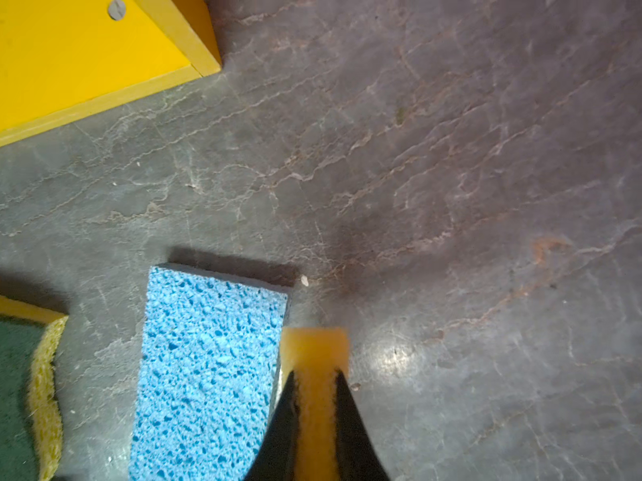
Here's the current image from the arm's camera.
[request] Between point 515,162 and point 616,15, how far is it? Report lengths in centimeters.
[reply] roughly 8.0 cm
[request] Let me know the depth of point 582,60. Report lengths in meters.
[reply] Its depth is about 0.139 m.
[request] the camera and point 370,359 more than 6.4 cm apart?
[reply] Yes.
